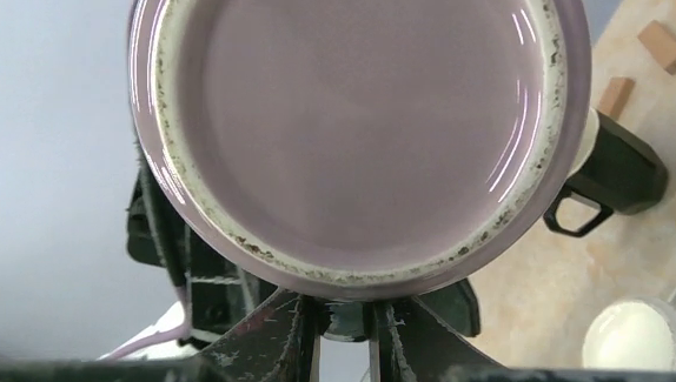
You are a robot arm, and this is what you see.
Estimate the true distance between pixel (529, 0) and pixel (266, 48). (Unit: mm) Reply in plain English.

distance from pixel (529, 0) to pixel (266, 48) is roughly 45 millimetres

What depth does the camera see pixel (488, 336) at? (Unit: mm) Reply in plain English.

Along the camera's viewing axis, pixel (488, 336) is 615 millimetres out.

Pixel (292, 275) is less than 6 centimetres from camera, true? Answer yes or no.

No.

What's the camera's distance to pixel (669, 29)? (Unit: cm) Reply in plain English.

Looking through the camera, pixel (669, 29) is about 53.8 centimetres away.

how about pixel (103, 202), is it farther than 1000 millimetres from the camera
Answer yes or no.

No.

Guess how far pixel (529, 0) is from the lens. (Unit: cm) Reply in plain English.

Relative to the camera, pixel (529, 0) sits at a depth of 8.3 centimetres.

